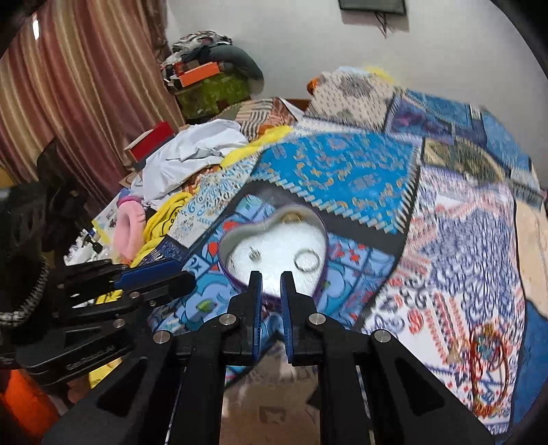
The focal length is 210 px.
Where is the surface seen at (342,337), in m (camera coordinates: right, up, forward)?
(0.028, -0.041, 0.066)

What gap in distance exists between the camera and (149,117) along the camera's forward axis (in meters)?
1.353

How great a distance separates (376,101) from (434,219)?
431 mm

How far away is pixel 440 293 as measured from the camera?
11.0 cm

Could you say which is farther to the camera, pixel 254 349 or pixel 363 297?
pixel 363 297

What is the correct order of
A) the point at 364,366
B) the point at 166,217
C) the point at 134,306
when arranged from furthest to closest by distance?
the point at 166,217 > the point at 134,306 > the point at 364,366

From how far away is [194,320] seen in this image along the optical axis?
0.172 meters

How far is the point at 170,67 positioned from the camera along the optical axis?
118.5 cm

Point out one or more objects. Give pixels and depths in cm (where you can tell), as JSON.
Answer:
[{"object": "small silver stud", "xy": [254, 254], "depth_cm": 18.2}, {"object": "silver ring", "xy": [306, 262]}, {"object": "curtain", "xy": [79, 89]}, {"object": "purple heart-shaped tin", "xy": [321, 277], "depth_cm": 15.9}]

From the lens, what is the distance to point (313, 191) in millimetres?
256

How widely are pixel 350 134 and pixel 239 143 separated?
18.06 inches

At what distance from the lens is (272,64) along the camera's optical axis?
1.259 meters

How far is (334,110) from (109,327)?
0.601 metres

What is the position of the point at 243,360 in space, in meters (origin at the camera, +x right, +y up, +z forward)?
(-0.009, -0.050, 0.067)

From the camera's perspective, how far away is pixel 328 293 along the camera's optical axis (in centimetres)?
17.4

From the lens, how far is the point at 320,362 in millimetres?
65

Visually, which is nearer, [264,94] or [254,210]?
[254,210]

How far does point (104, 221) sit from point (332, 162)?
888 millimetres
